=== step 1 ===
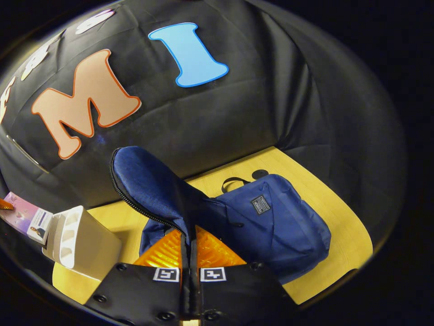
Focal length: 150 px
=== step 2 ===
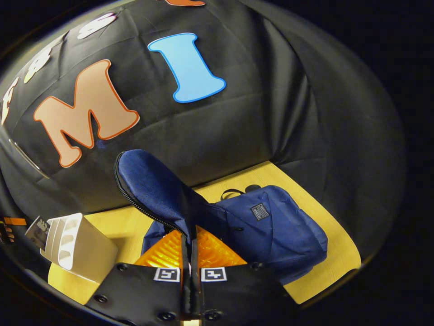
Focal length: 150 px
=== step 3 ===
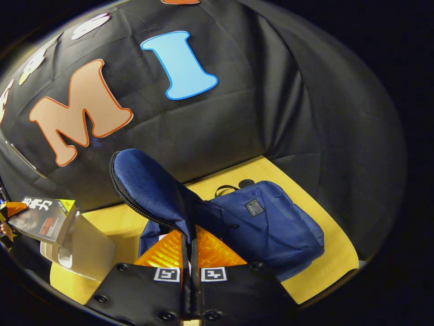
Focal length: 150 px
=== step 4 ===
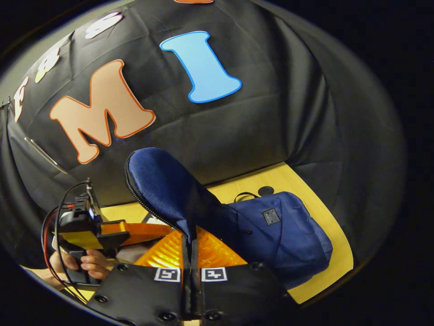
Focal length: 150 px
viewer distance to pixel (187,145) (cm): 46
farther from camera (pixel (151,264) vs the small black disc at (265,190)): small black disc at (265,190)
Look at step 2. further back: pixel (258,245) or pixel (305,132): pixel (305,132)
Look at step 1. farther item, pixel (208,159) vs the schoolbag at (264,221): pixel (208,159)
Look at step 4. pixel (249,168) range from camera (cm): 56
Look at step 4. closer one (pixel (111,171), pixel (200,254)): pixel (200,254)
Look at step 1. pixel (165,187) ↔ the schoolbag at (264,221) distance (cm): 23
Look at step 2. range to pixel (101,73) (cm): 24
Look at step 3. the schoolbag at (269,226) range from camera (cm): 25
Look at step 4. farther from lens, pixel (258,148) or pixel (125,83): pixel (258,148)
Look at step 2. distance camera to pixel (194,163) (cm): 50
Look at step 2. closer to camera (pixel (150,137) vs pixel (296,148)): pixel (150,137)
